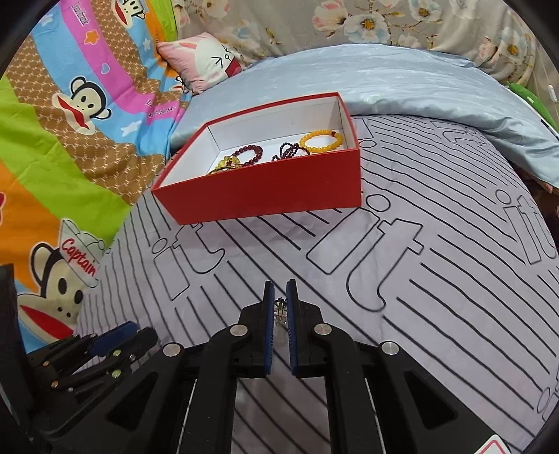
What's the camera's distance to the red box @ (265,190)? Report lengths in centimetres. It's 20.3 centimeters away.
How distant is pixel (252,366) from the pink cartoon pillow @ (206,59)? Report lengths in centimetres. The distance is about 107.1 centimeters.
depth from camera for the pale blue quilt @ (401,80)
Report lengths in centimetres. About 35.3 centimeters.
For this image, determine the depth of the pink cartoon pillow @ (206,59). Report lengths in centimetres. About 67.6 centimeters from the camera.
